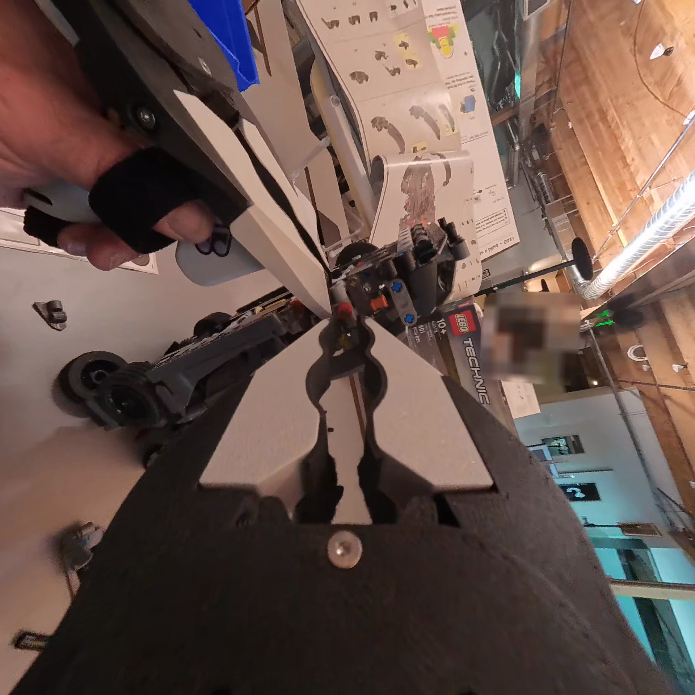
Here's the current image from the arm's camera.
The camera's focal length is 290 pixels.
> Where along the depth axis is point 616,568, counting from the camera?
Roughly 4962 mm.
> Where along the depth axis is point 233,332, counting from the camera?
Roughly 153 mm.
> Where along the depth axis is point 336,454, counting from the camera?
Roughly 490 mm.
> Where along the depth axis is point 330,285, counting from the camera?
Roughly 154 mm.
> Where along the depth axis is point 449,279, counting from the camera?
Roughly 142 mm.
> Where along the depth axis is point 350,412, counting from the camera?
Roughly 566 mm.
